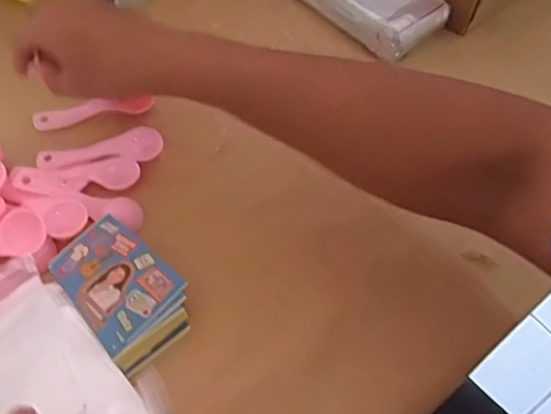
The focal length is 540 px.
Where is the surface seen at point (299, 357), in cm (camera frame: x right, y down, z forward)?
(1.8, 11.6, 43.3)

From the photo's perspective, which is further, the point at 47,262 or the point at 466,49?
the point at 466,49

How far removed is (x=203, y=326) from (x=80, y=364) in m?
0.09

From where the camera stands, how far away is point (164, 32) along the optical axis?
0.37 meters

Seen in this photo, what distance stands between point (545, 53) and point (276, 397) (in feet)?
1.50

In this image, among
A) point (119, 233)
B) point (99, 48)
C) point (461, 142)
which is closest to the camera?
point (461, 142)

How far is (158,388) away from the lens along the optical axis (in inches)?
14.98

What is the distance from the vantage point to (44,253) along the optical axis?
16.13 inches

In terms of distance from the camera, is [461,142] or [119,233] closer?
[461,142]

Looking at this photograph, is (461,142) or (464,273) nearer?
(461,142)

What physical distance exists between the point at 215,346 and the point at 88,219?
14.6 cm

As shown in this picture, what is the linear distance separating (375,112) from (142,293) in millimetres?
209

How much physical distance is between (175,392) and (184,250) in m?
0.12

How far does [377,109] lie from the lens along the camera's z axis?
355 mm

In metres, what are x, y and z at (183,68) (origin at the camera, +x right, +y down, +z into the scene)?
(-0.066, -0.099, 0.379)

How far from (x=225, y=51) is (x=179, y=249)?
0.17 meters

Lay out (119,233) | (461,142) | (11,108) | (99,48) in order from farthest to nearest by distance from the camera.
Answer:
(11,108)
(119,233)
(99,48)
(461,142)

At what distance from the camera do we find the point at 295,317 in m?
0.45

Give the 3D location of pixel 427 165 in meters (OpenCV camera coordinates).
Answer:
(0.095, -0.027, 0.355)

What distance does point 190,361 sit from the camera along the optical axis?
1.325 feet

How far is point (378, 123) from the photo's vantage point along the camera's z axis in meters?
0.36

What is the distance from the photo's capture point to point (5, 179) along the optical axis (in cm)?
43.6

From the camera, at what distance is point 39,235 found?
16.07 inches
